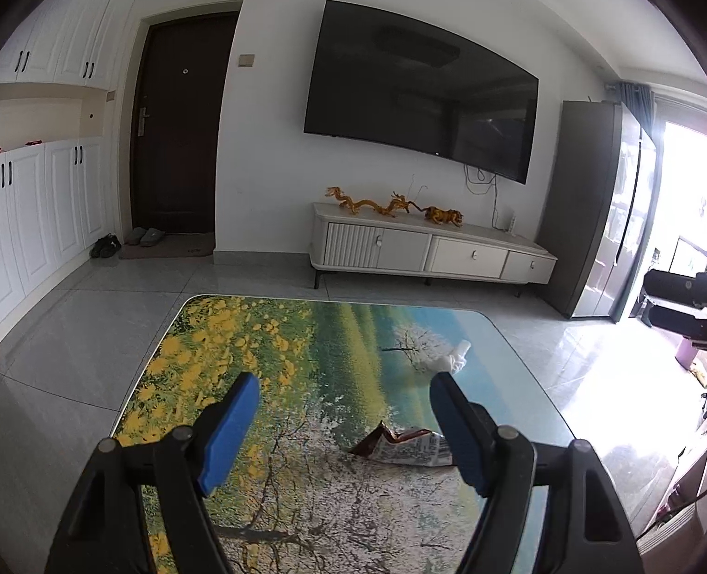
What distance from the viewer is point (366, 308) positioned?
0.513 metres

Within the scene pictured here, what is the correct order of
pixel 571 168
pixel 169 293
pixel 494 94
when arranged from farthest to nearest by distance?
pixel 571 168 → pixel 494 94 → pixel 169 293

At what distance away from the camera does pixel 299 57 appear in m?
1.194

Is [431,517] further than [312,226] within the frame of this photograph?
No

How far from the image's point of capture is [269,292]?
1445 millimetres

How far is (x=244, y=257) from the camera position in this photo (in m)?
1.673

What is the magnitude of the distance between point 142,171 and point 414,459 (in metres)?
2.633

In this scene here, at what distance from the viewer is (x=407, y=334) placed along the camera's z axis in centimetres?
45.9

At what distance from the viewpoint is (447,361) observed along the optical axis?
0.364 metres

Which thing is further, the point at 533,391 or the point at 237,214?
the point at 237,214

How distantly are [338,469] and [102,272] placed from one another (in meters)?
2.026

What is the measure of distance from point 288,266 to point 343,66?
1.255 meters

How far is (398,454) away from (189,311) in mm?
387

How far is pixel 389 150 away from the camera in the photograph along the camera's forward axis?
1534 millimetres

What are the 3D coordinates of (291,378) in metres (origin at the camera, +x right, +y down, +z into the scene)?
(-0.077, 0.114, 0.335)

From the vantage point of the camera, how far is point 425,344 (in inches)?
17.34

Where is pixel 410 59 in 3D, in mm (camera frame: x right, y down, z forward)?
(340, -1332, 1239)

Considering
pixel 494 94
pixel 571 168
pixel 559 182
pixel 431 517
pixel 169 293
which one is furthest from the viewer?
pixel 559 182

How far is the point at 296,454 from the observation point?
24.1 centimetres

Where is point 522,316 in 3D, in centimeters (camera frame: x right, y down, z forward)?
(112.5, 18.2, 164.8)

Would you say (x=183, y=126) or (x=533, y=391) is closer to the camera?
(x=533, y=391)

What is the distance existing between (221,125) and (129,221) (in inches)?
52.86

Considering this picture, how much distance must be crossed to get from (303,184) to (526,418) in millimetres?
1539
